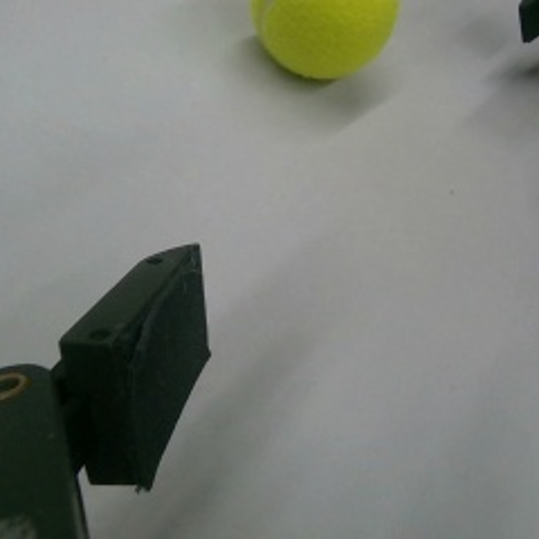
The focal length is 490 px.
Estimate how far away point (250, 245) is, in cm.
18.0
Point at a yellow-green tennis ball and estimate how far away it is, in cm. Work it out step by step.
Position in the image: (322, 37)
Edge pixels: (261, 39), (387, 39)
Apparent span = 387 - 261 = 126 px
True span ≈ 5.5 cm
Depth = focal length * true span / apparent span = 490 * 5.5 / 126 = 21.4 cm
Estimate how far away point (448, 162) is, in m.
0.243
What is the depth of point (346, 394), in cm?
16.2
